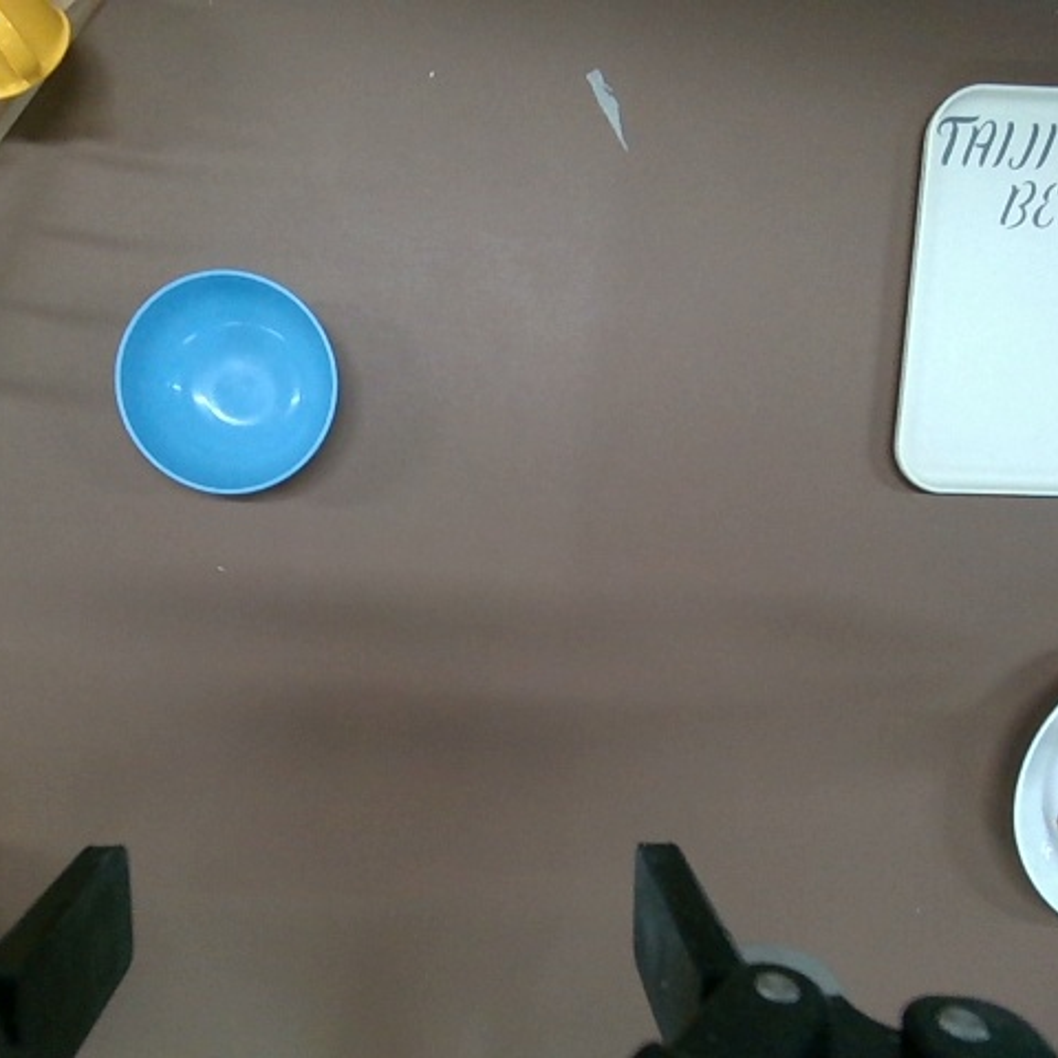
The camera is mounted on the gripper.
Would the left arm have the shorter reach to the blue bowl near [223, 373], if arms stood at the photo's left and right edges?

yes

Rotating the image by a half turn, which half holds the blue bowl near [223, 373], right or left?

right

